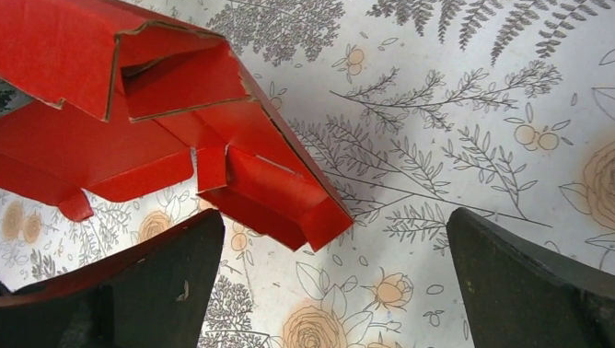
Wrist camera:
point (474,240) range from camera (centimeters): 11.7
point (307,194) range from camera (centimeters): 22.5
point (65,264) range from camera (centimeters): 35.3
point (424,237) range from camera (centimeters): 19.4
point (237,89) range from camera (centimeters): 10.4
